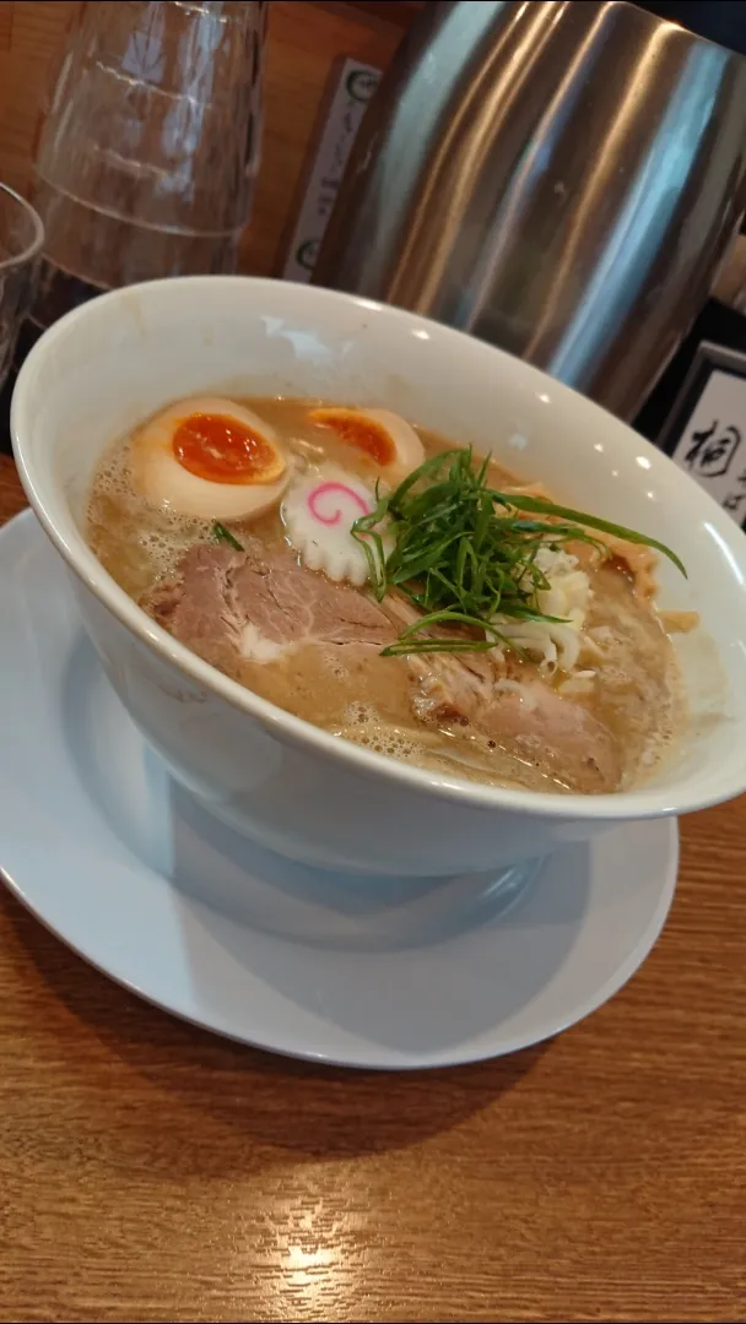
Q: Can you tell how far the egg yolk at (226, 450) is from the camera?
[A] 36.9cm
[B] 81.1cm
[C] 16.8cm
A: [A]
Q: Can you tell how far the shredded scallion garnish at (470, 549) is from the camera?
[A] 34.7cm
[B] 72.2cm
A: [A]
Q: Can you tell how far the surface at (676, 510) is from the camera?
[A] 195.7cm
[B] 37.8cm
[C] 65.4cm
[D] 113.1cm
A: [B]
